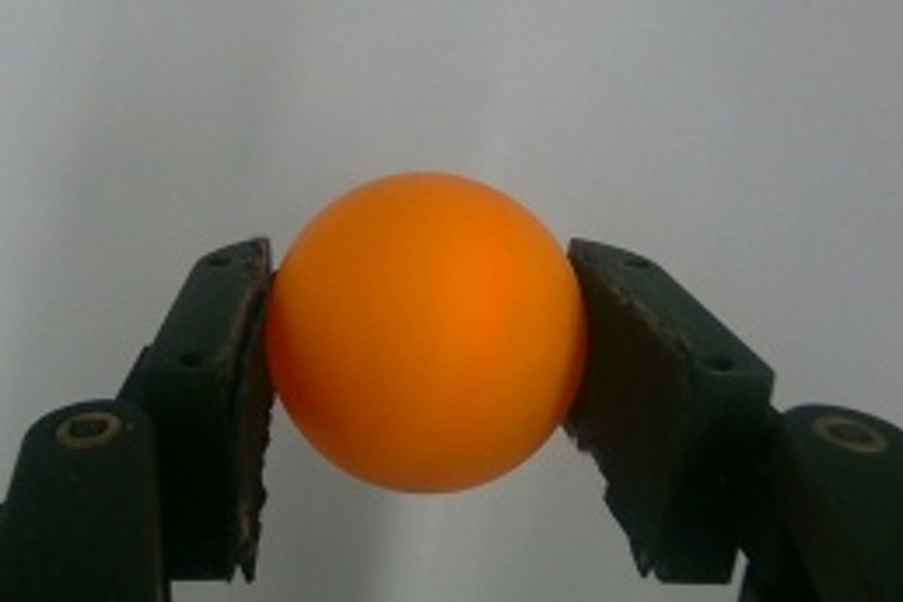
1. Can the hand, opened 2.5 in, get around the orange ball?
yes
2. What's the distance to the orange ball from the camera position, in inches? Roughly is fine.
3 in
